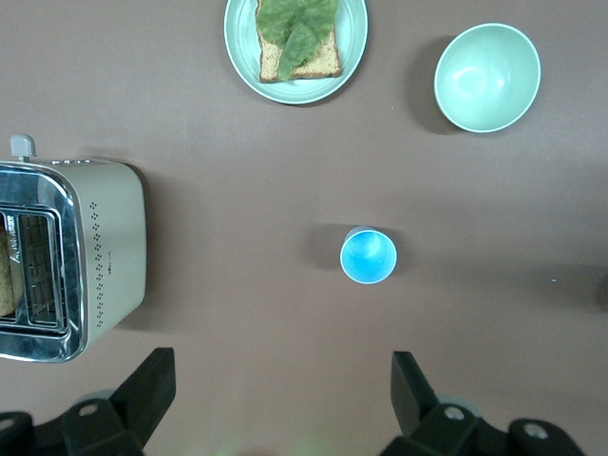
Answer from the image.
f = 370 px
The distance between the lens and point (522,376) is 62.6 cm.
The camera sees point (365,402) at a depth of 65.2 cm.
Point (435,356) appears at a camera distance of 62.6 cm.
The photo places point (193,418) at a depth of 67.9 cm.
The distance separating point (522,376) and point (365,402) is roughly 27.2 cm.
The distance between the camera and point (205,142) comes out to 56.8 cm.
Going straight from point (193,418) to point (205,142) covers 50.1 cm.
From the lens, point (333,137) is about 55.6 cm away.
